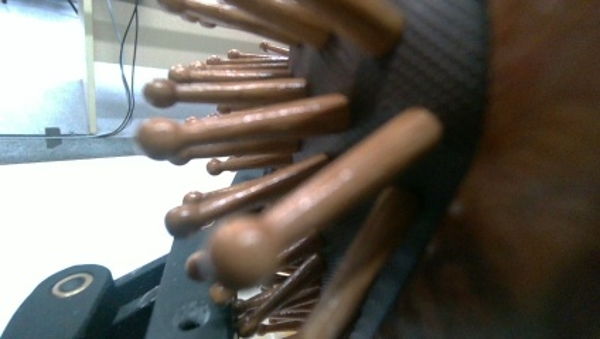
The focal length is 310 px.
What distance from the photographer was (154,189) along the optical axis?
0.30 m

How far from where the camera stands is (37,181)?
27.4cm

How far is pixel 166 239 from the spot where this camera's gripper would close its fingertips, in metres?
0.20

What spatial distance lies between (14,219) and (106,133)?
130.8 centimetres

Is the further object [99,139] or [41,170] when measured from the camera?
[99,139]

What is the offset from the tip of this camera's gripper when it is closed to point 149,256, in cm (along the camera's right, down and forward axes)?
(-12.6, 6.5, 12.5)

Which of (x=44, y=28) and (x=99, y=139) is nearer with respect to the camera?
(x=99, y=139)

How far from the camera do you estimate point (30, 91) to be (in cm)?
147.1

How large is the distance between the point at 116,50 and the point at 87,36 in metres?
0.10

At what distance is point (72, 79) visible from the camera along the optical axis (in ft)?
5.46

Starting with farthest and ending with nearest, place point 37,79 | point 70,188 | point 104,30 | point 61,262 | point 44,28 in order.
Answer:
point 44,28 > point 37,79 > point 104,30 > point 70,188 > point 61,262

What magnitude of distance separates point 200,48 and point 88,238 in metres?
1.26

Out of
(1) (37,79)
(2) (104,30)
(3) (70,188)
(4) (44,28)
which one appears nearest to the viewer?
(3) (70,188)

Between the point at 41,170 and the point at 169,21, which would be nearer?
the point at 41,170

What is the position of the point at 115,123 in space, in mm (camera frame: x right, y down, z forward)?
(-865, -216, 1430)

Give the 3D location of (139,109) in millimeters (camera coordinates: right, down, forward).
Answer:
(-745, -280, 1418)

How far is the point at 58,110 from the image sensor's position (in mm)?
1412

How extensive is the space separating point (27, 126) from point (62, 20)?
1.50 metres

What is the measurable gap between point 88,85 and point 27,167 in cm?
122.5

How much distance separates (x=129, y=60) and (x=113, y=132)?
338 mm

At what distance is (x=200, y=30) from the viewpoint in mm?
1277

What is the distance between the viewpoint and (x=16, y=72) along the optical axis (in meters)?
1.56

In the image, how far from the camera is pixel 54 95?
1.50 m

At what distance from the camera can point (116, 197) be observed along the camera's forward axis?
11.12 inches

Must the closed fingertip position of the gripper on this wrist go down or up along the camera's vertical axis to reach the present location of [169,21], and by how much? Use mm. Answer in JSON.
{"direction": "up", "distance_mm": 589}

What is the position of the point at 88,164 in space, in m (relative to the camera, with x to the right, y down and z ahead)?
(-0.217, -0.005, 0.313)
